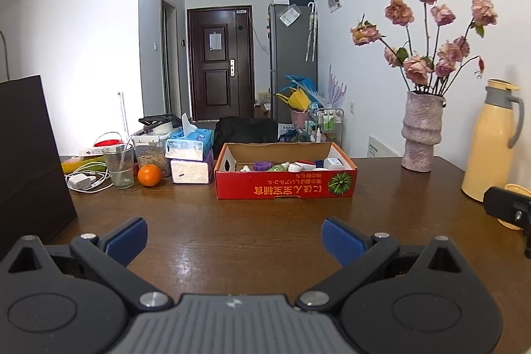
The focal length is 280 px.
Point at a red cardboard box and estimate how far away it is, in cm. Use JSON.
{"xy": [233, 184], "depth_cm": 61.2}
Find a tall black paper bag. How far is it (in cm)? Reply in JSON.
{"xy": [2, 174], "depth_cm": 34.3}
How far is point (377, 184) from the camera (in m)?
0.657
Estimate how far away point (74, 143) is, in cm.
301.5
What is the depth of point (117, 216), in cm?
55.6
